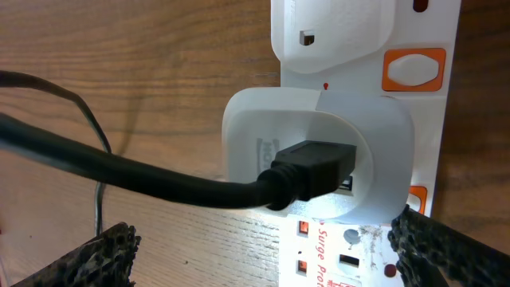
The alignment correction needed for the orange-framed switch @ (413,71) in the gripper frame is 0.060m to the right and 0.055m up.
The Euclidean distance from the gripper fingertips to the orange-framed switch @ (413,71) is 0.086m.
